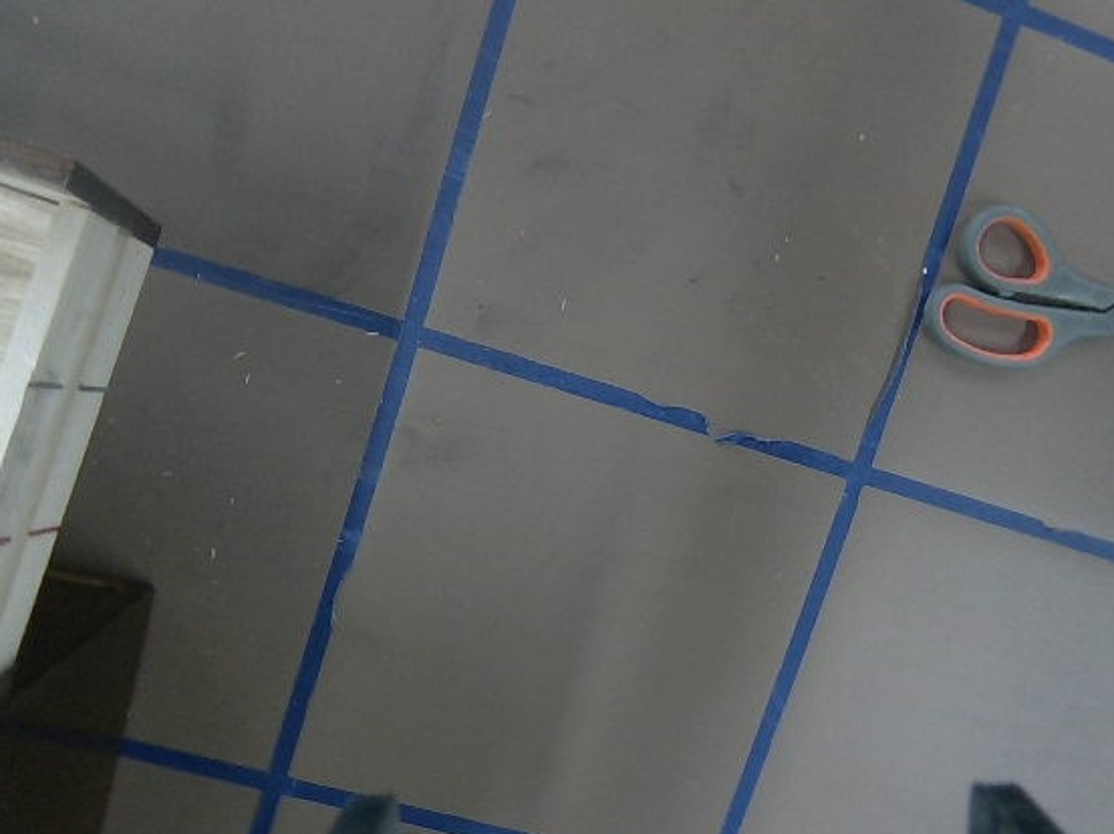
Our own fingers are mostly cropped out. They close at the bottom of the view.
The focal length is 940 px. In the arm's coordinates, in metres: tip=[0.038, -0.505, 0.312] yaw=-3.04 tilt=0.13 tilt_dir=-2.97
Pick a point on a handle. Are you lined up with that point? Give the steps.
Handle: at (1050, 281)
Spot straight below the gripper: (557, 526)
Error right in the picture: about 0.256 m
Error up in the picture: about 0.120 m
Picture right, in the arm's axes = (cos(yaw), sin(yaw)) = (cos(-3.04), sin(-3.04)) = (-0.995, -0.101)
Picture up, in the arm's axes = (-sin(yaw), cos(yaw)) = (0.101, -0.995)
Move = error right * picture right + error up * picture up = 0.256 * (-0.995, -0.101) + 0.120 * (0.101, -0.995) = (-0.243, -0.145) m
New position = tip + move = (0.038, -0.505) + (-0.243, -0.145) = (-0.205, -0.650) m
Distance to move = sqrt((-0.243)^2 + (-0.145)^2) = 0.283 m
Lined up (within 0.02 m)? 0.283 >= 0.02, so no
